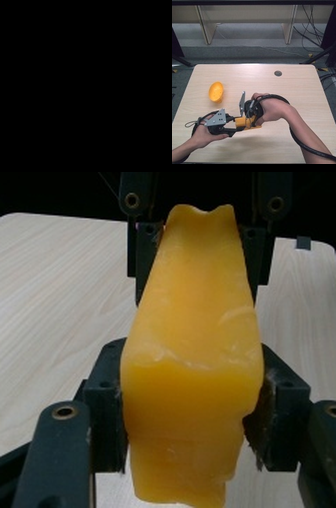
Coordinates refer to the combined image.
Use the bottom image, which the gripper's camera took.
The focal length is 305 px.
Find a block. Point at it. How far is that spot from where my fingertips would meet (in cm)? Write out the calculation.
Where the fingertips would meet: pixel (184, 360), depth ≈ 11.4 cm
Block: pixel (191, 346), depth ≈ 7.0 cm
Ahead = object depth - fingertip depth = 7.0 - 11.4 = -4.4 cm
Right of the fingertips ≈ -0.2 cm
Down from the fingertips ≈ -0.6 cm
Distance = sqrt(ahead^2 + right^2 + down^2) = sqrt((-4.4)^2 + (-0.2)^2 + (-0.6)^2) = 4.4 cm
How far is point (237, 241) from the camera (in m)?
0.120
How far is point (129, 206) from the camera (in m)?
0.125
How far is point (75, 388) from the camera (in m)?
0.254
